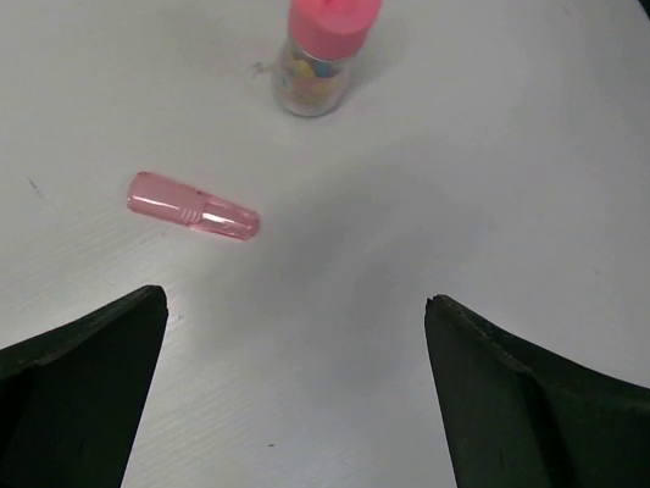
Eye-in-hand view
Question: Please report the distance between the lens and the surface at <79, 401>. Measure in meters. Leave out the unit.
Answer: 0.096

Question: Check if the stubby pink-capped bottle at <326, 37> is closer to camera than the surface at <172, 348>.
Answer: yes

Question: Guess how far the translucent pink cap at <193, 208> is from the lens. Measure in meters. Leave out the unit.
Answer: 0.312

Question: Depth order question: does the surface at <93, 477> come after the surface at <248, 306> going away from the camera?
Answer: no

